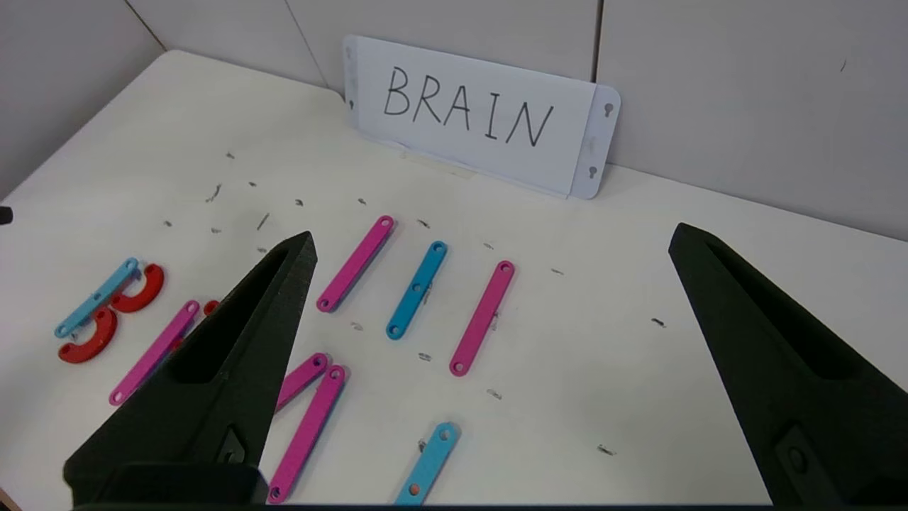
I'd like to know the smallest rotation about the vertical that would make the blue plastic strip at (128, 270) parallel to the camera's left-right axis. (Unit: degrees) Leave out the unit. 52
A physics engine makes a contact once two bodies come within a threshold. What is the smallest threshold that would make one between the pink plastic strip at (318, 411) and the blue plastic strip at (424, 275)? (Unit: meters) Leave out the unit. 0.054
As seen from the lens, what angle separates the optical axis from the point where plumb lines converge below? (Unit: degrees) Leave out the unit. 32
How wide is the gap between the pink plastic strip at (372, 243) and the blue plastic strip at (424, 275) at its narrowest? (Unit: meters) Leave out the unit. 0.053
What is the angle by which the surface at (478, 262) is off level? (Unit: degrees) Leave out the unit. 0
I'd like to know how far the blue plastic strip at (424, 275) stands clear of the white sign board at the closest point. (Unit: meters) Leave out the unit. 0.104
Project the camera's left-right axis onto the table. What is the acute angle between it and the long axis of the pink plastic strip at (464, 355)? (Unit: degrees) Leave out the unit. 63
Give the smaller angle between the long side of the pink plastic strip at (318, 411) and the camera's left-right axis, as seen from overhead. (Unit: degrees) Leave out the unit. 69
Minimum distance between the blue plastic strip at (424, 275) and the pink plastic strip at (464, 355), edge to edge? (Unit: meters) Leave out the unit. 0.057
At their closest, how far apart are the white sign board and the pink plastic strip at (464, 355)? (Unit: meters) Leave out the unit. 0.098
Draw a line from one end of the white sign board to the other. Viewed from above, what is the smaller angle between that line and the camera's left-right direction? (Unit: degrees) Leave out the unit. 29
